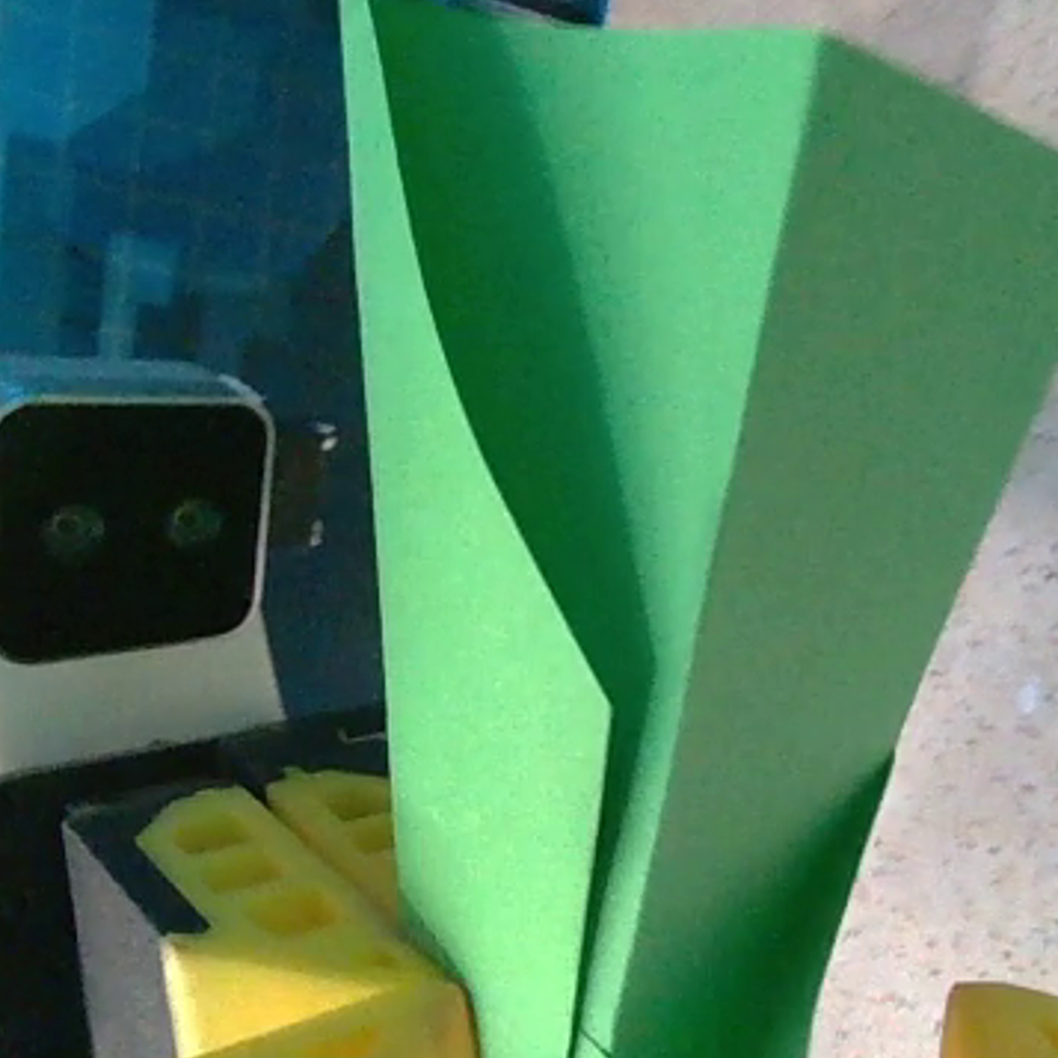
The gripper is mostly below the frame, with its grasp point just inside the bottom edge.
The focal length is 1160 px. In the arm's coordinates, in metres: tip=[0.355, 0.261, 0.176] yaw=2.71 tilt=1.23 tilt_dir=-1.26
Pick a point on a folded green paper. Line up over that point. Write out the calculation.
Folded green paper: at (709, 567)
Spot straight below the gripper: right of the picture
Offset right in the picture ≈ 0.007 m (measured in the arm's xy plane; from this camera angle, the point appears left of the landing spot)
Offset up in the picture ≈ 0.037 m
Picture right, in the arm's axes = (cos(yaw), sin(yaw)) = (cos(2.71), sin(2.71)) = (-0.908, 0.418)
Picture up, in the arm's axes = (-sin(yaw), cos(yaw)) = (-0.418, -0.908)
Move = offset right × picture right + offset up × picture up = 0.007 × (-0.908, 0.418) + 0.037 × (-0.418, -0.908) = (-0.022, -0.031) m
Goal = tip + move = (0.355, 0.261) + (-0.022, -0.031) = (0.333, 0.230) m
Distance to move = √((-0.022)² + (-0.031)²) = 0.038 m
Lined up already (within 0.02 m)? 0.038 ≥ 0.02, so no
